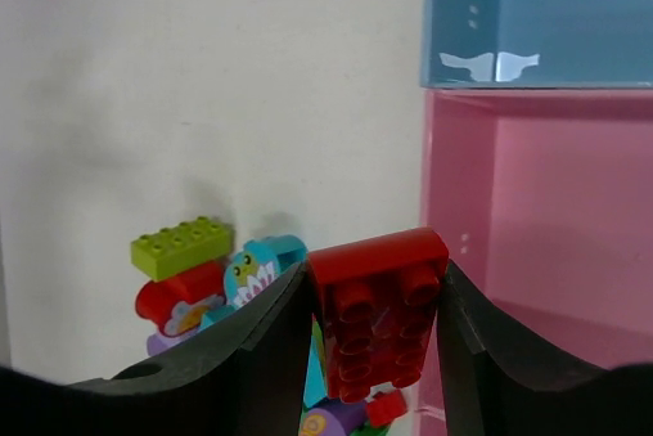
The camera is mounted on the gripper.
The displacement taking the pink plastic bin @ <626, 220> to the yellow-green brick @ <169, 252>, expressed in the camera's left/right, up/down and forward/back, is 27.2 centimeters to the left, 2.6 centimeters down and 11.1 centimeters forward.
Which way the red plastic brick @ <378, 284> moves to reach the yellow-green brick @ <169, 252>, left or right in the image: left.
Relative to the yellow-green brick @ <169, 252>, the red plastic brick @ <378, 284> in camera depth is closer.
